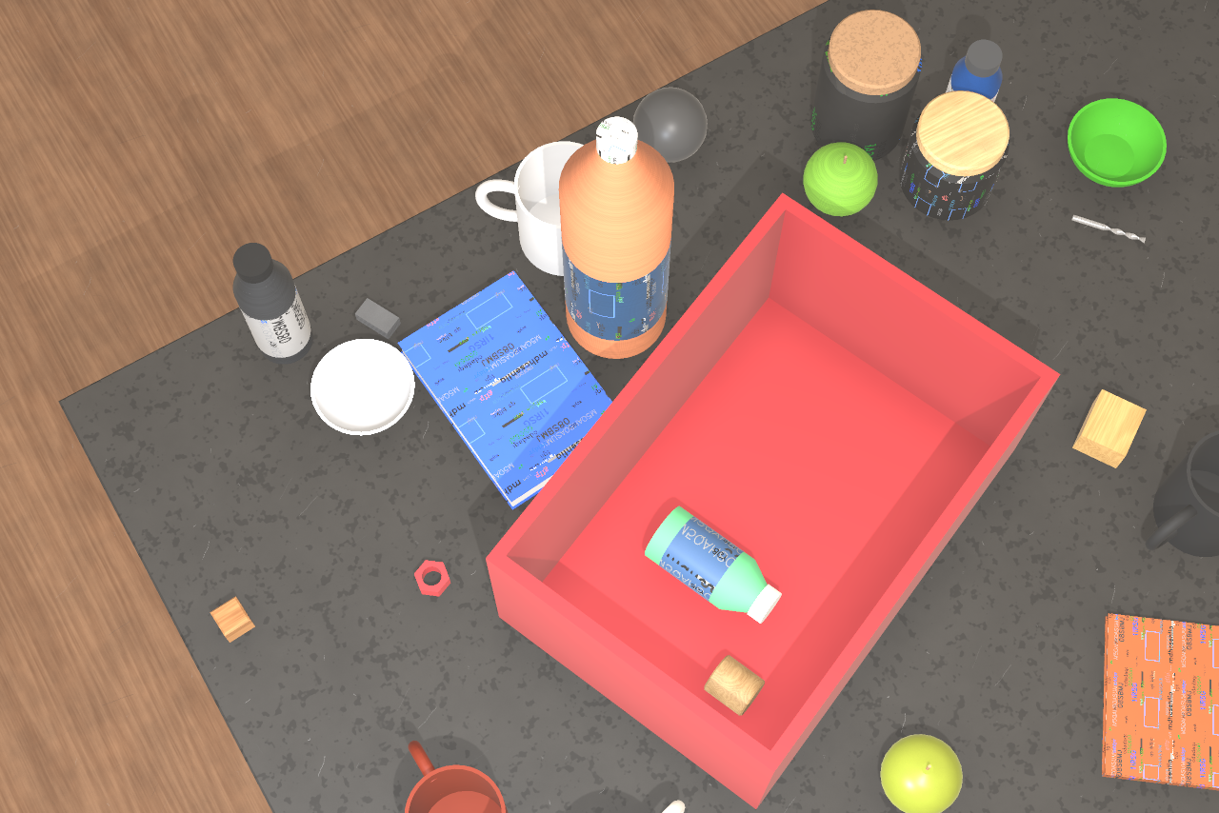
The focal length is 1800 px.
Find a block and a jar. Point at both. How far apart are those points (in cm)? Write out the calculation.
Block: at (1109, 428), depth ≈ 151.4 cm
Jar: at (867, 82), depth ≈ 152.2 cm
Offset in the image plane ≈ 35.6 cm
Depth offset = 152.2 − 151.4 = 0.8 cm
Straight-line distance = √(offset in the image plane² + depth offset²) = √(35.6² + 0.8²) = 35.6 cm
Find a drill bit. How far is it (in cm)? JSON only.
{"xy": [1106, 228], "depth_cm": 161.3}
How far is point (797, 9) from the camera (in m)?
2.59
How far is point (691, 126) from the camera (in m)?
1.59
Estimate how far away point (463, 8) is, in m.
2.60
